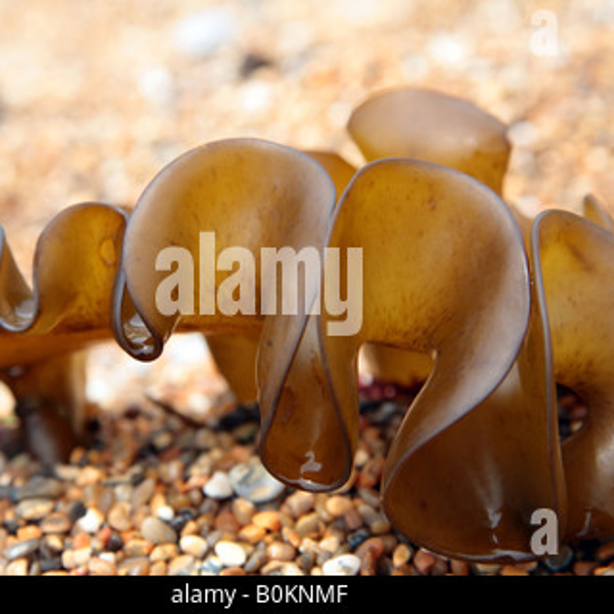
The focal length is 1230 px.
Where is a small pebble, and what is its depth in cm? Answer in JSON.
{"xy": [256, 482], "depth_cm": 26.0}
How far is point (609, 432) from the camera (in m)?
0.23
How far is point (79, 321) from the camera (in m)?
0.25
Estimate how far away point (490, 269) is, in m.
0.22
